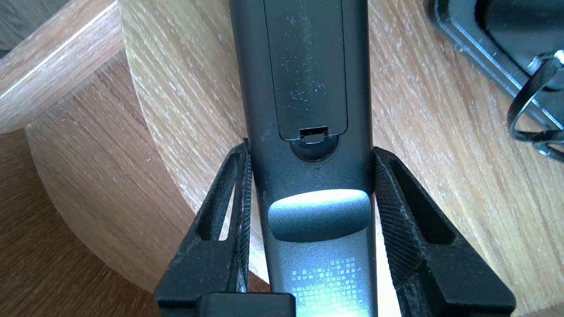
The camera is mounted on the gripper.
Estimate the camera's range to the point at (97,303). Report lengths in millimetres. About 237 mm
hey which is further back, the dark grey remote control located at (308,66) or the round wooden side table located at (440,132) The round wooden side table
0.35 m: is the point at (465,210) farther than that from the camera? No
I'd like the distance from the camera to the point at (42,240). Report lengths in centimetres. About 22.4 cm
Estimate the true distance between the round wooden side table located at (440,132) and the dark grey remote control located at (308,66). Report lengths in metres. About 0.085 m
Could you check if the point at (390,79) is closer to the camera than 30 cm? Yes
